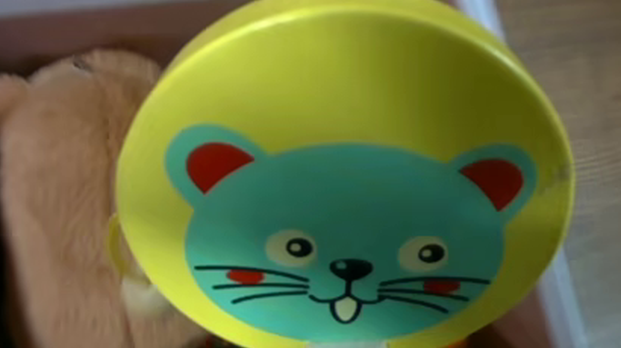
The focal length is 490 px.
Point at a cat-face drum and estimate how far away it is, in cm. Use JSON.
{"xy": [346, 182], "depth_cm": 6.8}
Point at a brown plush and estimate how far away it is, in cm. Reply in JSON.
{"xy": [56, 117], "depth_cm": 14.3}
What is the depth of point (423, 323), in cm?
8.6
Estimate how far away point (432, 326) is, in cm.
8.7
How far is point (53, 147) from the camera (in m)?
0.140
